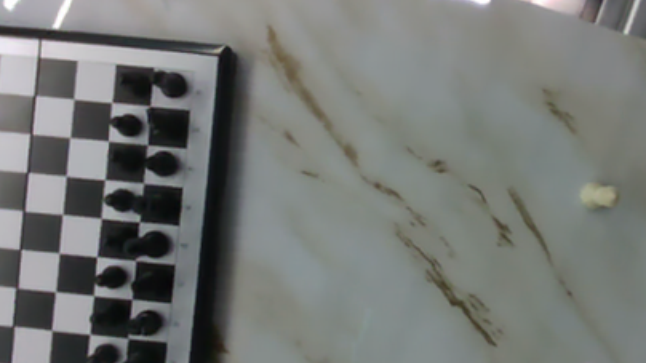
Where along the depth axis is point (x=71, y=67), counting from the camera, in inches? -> 17.2
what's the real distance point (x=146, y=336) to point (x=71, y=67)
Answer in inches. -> 6.4
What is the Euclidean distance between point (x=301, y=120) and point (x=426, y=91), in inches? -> 3.0
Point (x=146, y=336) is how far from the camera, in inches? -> 16.7
